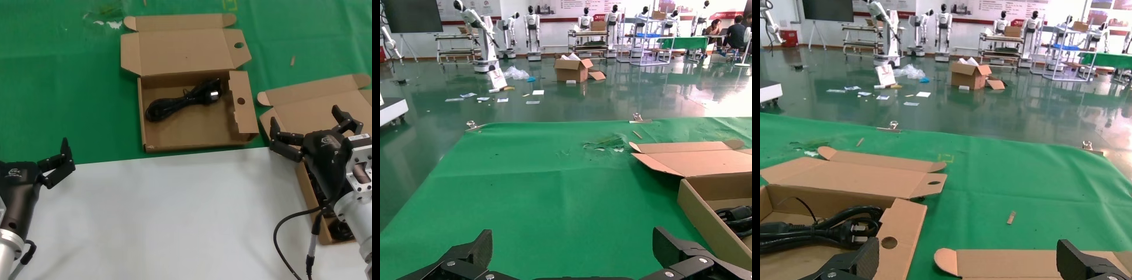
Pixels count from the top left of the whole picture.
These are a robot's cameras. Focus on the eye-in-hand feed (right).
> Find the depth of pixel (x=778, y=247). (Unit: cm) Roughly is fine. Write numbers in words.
thirty-four centimetres
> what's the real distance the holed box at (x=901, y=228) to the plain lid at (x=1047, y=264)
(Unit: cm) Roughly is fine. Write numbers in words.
twenty-one centimetres
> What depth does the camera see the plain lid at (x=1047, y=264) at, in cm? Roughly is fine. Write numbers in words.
thirty-five centimetres
